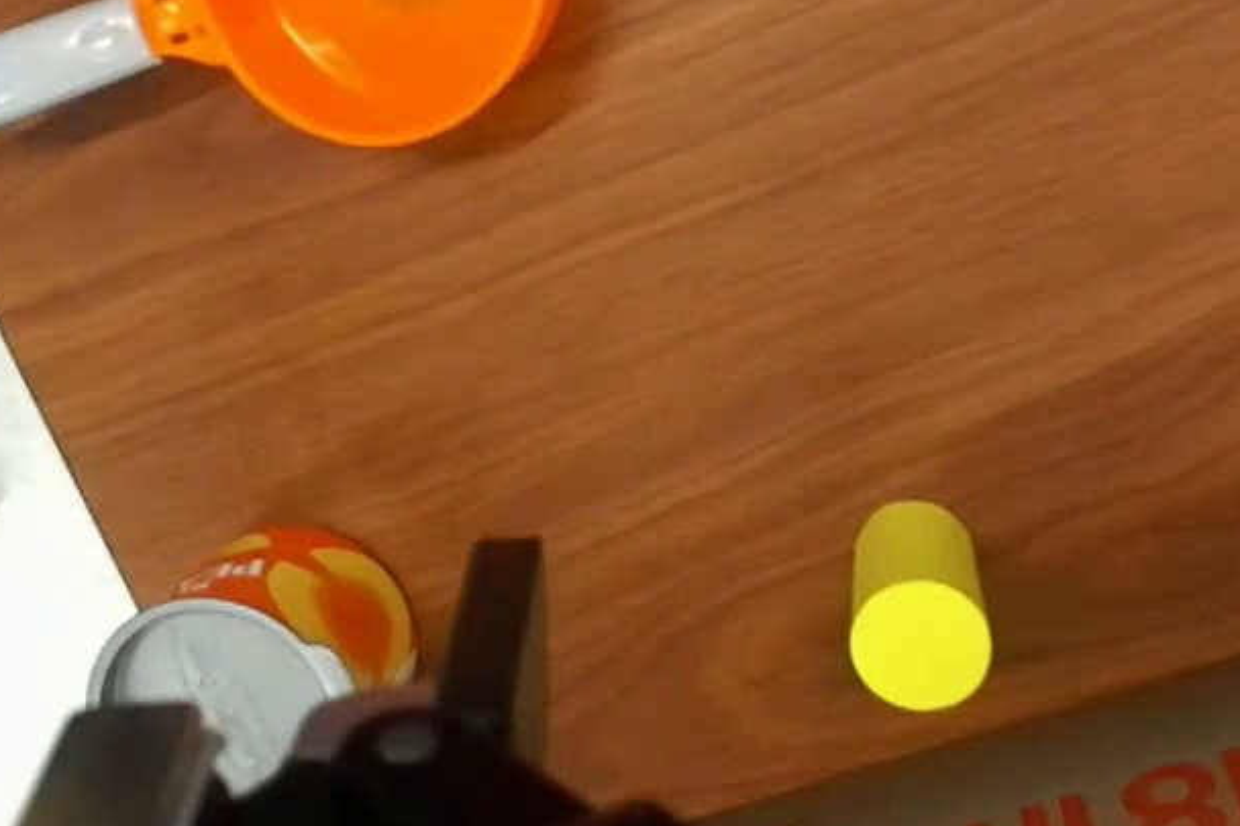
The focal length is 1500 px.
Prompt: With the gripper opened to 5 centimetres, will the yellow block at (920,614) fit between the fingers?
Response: yes

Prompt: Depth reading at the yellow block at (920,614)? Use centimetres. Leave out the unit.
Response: 32.5

